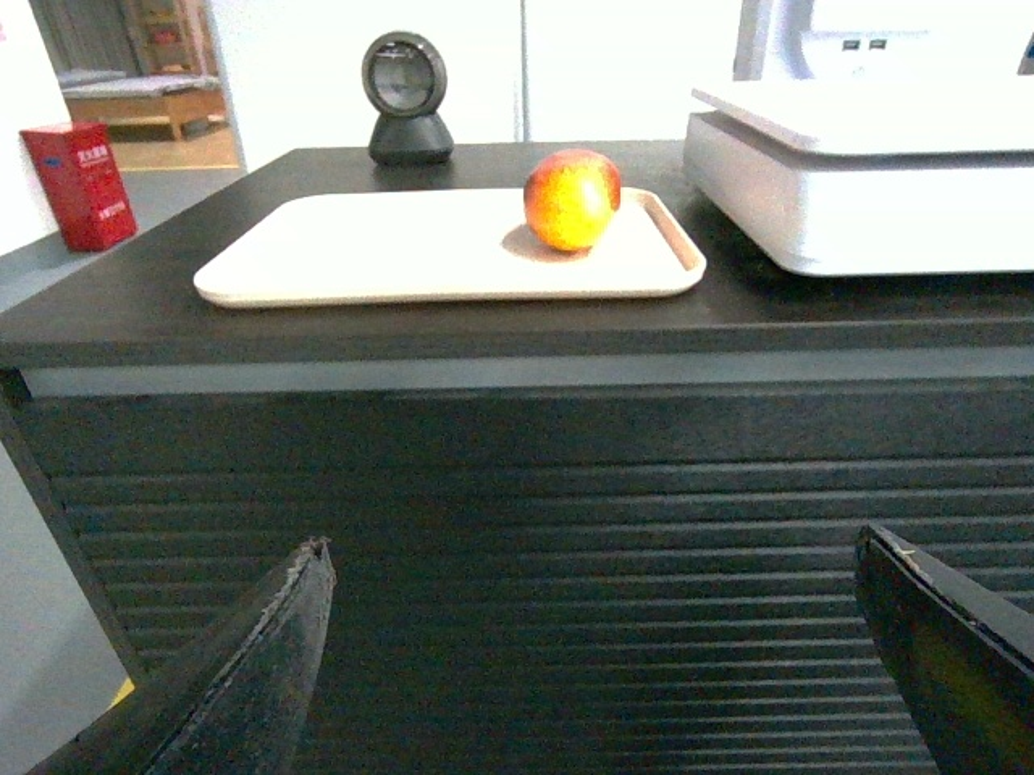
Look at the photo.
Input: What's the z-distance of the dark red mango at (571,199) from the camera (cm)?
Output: About 40.2 centimetres from the camera.
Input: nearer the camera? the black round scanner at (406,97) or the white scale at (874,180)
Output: The white scale is closer.
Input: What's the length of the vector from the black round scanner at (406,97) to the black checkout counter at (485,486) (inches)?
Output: It's about 20.7 inches.
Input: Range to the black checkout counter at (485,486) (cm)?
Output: The camera is 37.7 centimetres from the black checkout counter at (485,486).
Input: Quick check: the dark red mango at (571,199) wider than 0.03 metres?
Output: Yes.
